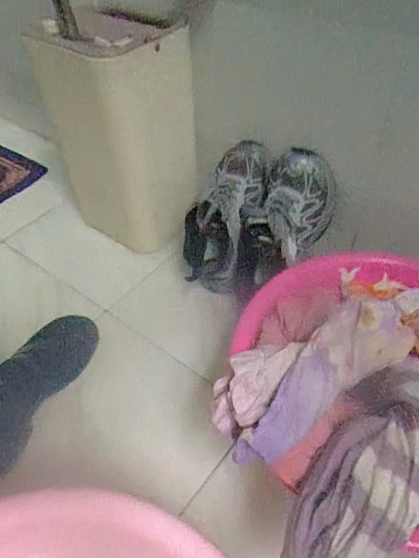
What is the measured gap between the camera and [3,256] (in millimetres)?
849

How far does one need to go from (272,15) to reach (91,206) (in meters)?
0.843

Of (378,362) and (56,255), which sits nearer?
(378,362)

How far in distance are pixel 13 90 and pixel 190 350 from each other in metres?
0.728

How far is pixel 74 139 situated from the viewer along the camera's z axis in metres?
1.101

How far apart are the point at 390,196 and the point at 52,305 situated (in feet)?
1.998

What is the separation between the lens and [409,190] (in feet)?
2.298

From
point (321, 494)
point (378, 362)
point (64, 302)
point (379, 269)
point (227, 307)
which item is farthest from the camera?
point (64, 302)

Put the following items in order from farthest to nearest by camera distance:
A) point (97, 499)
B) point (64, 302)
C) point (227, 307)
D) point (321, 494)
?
point (64, 302), point (227, 307), point (97, 499), point (321, 494)

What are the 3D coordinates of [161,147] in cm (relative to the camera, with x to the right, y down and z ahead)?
(-12.1, -33.0, 112.4)

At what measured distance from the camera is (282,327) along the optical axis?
0.540 metres

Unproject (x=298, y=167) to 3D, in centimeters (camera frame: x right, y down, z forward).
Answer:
(12.8, -16.0, 64.5)

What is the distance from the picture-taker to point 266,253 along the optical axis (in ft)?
2.222

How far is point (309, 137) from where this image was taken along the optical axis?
2.127 ft

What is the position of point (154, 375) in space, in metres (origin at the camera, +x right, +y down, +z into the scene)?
(-0.082, 0.143, 0.660)

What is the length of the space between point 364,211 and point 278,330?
296 millimetres

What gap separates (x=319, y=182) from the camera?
658mm

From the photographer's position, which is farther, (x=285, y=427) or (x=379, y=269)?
(x=379, y=269)

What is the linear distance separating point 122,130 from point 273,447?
0.859 metres

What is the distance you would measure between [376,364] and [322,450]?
118 millimetres

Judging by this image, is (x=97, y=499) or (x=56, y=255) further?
(x=56, y=255)

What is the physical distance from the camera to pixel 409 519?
1.178ft

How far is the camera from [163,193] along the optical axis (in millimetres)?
1412
